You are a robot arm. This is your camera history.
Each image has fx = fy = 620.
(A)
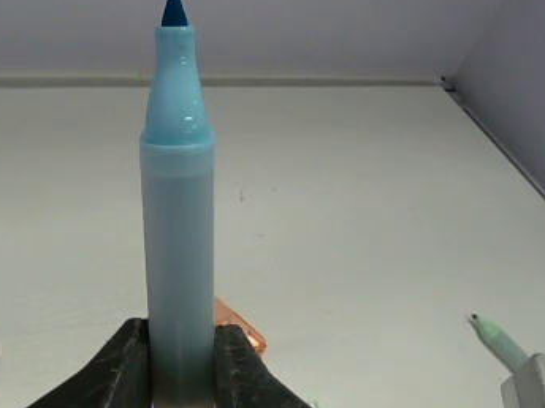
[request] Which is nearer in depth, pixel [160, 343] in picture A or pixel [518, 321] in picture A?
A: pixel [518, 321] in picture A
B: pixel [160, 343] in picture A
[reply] B: pixel [160, 343] in picture A
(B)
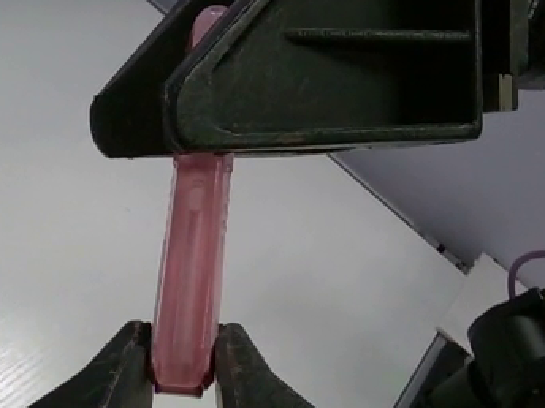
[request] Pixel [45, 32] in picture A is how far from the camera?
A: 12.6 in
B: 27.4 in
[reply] B: 27.4 in
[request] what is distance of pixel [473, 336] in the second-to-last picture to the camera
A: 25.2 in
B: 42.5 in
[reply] A: 25.2 in
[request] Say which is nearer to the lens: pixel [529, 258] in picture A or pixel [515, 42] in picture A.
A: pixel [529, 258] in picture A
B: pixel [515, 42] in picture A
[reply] A: pixel [529, 258] in picture A
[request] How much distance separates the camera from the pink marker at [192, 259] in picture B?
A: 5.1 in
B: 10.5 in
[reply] A: 5.1 in
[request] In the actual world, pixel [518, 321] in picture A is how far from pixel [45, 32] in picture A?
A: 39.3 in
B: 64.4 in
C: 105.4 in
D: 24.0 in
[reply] D: 24.0 in
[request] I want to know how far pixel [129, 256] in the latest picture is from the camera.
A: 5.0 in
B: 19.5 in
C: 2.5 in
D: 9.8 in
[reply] B: 19.5 in
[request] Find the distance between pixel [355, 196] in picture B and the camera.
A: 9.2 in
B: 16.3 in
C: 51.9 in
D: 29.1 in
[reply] D: 29.1 in
